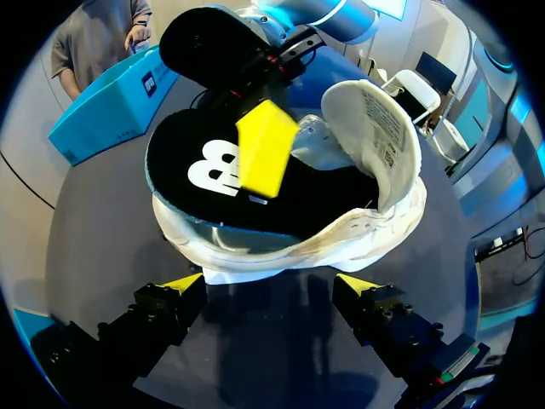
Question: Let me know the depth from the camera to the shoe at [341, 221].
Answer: 88 mm from the camera.

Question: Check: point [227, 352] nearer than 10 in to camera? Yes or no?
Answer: yes

